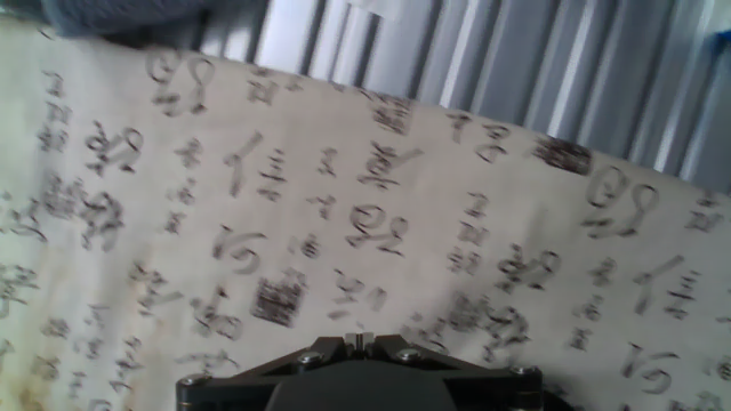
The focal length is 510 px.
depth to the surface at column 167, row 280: 38.0 cm.
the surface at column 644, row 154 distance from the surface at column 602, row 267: 8.7 cm.
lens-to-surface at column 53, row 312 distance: 38.4 cm.
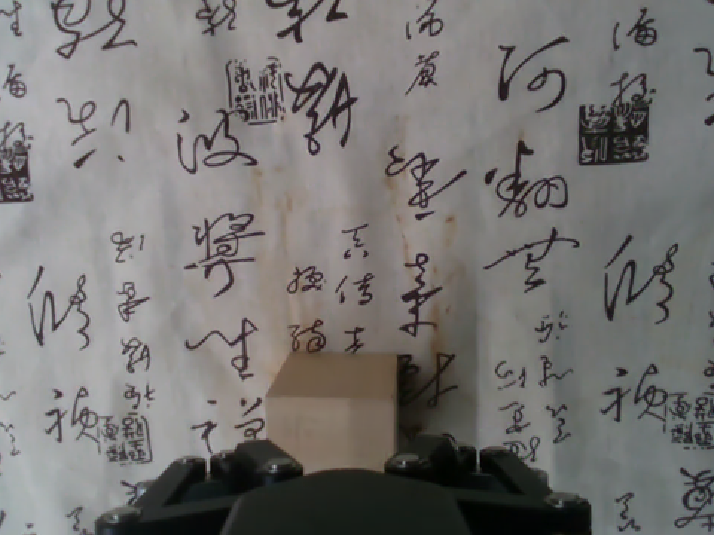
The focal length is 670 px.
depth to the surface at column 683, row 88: 30.5 cm.
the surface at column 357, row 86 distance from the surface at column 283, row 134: 4.3 cm.
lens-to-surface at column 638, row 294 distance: 33.1 cm.
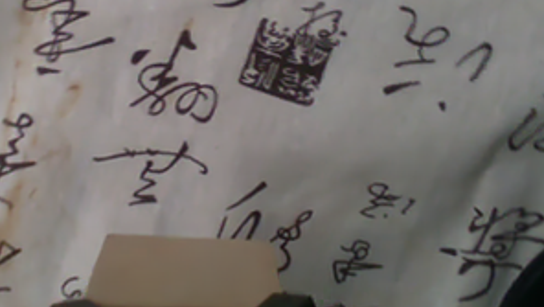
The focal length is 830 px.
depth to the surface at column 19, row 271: 34.4 cm.
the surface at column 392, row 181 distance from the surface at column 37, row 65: 15.1 cm.
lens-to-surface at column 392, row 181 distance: 34.5 cm.
